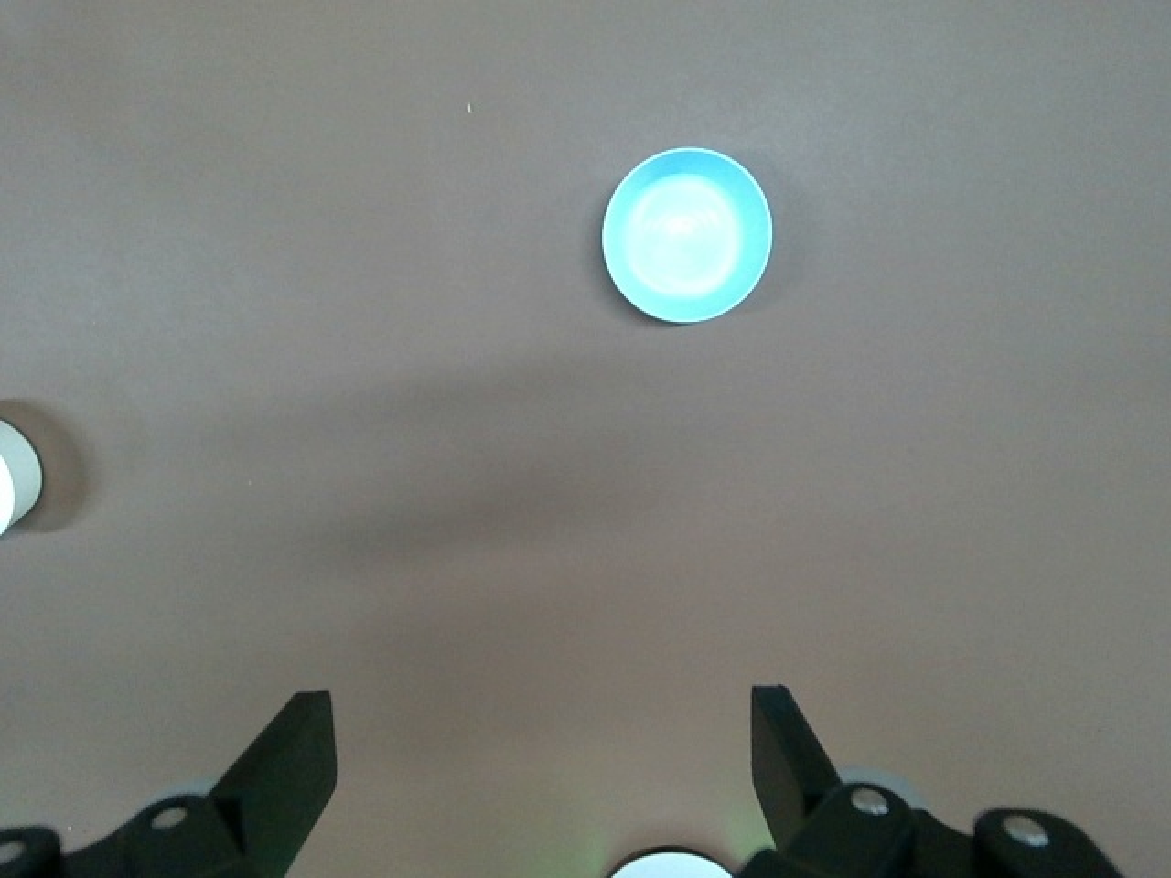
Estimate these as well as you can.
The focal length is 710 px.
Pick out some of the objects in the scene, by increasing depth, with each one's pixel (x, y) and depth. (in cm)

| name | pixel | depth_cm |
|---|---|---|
| light blue bowl | [687, 235] | 53.2 |
| white round object | [21, 469] | 57.1 |

